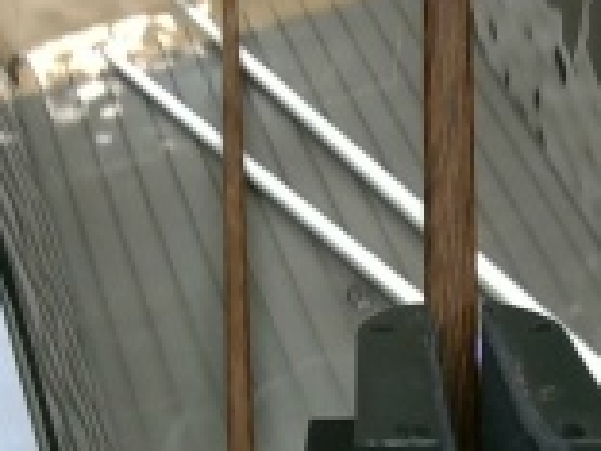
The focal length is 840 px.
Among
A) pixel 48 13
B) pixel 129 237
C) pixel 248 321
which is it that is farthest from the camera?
pixel 48 13

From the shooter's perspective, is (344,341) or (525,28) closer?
(344,341)

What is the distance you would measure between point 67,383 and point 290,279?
0.080 m

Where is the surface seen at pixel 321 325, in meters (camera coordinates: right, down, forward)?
(0.006, 0.028, 0.230)

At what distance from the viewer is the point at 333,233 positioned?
0.788ft

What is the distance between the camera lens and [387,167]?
0.258m

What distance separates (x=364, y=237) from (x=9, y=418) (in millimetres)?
108

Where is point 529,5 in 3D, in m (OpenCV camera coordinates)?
(0.067, -0.064, 0.246)

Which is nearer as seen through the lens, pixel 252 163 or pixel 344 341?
pixel 344 341

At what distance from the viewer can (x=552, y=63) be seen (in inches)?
9.51

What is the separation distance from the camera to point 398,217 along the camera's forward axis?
0.813ft

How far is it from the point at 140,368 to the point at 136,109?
3.49 inches

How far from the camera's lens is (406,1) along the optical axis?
0.296 metres

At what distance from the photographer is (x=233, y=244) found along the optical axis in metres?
0.231

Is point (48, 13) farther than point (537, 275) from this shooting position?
Yes

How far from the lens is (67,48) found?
290 millimetres

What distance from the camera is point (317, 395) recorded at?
0.219 metres

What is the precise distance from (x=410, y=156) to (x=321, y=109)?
33 millimetres

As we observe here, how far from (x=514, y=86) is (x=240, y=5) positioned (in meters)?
0.098

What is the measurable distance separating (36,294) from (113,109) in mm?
112

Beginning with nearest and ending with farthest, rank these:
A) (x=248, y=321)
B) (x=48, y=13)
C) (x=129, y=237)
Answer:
(x=248, y=321) → (x=129, y=237) → (x=48, y=13)

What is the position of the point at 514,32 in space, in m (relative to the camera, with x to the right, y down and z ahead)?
(0.066, -0.059, 0.258)

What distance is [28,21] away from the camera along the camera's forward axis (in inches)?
11.26
